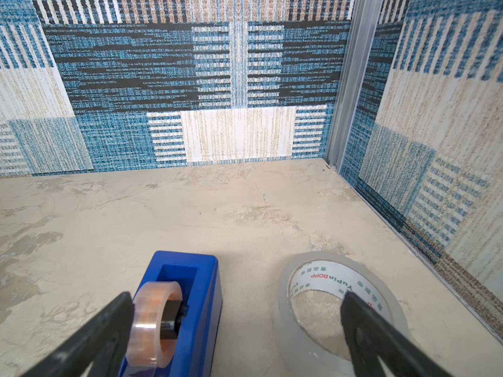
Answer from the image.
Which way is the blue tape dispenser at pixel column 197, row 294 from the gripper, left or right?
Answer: Left.
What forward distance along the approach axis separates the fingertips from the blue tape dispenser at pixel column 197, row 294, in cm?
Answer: 4.6 cm.
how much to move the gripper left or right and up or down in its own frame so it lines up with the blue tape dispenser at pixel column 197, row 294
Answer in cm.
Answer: 3.1 cm left and 5.0 cm down.
